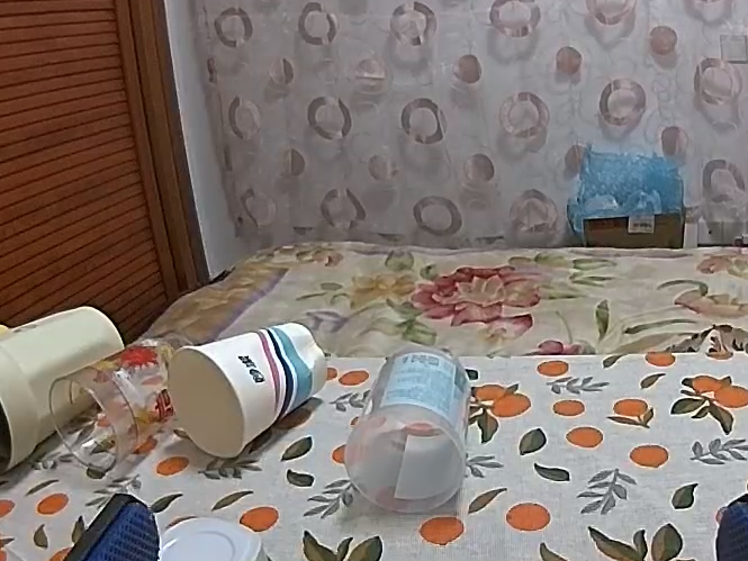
Q1. Planning a pinch grasp: is the cup at (x=231, y=387) narrower than the 10 centimetres finger gap? Answer yes or no.
A1. Yes.

Q2. In the real world, how long is the cup at (x=231, y=387), in centimeters? No need to be exact. Say it as you would aloud.
A2. Nine centimetres.

